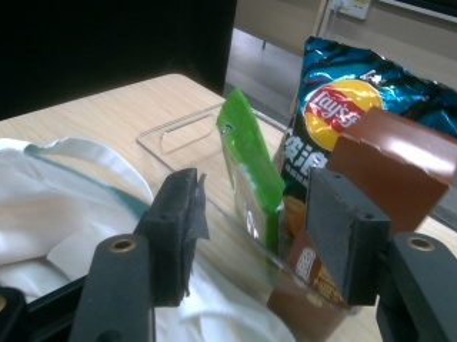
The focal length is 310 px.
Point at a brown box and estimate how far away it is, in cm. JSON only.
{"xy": [386, 167], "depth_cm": 14.6}
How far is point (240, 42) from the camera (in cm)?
262.8
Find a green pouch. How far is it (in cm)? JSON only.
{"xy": [252, 171], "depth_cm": 21.6}
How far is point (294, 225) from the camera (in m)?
0.28
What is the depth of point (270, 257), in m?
0.23
